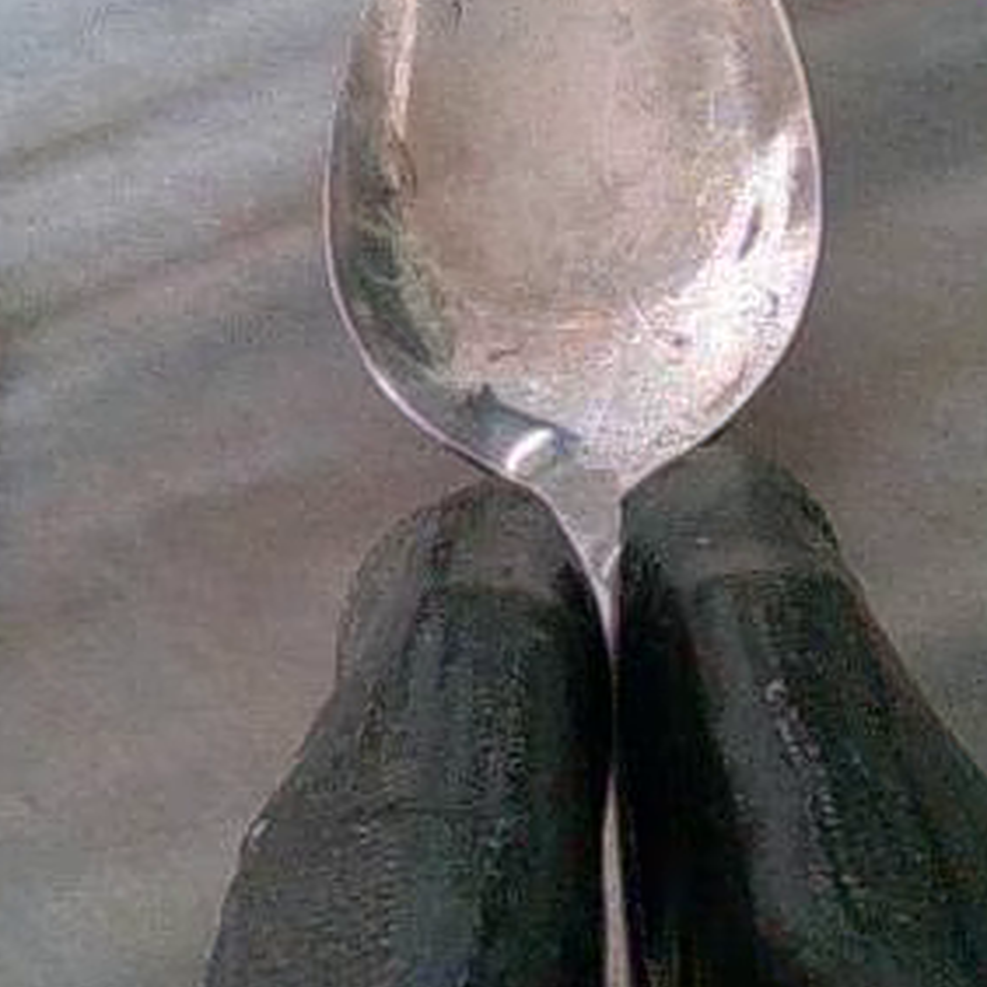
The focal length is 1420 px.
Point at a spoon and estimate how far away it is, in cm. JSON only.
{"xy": [572, 141], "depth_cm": 11.6}
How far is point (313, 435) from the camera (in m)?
0.132
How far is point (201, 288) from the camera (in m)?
0.153
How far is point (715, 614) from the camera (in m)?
0.076
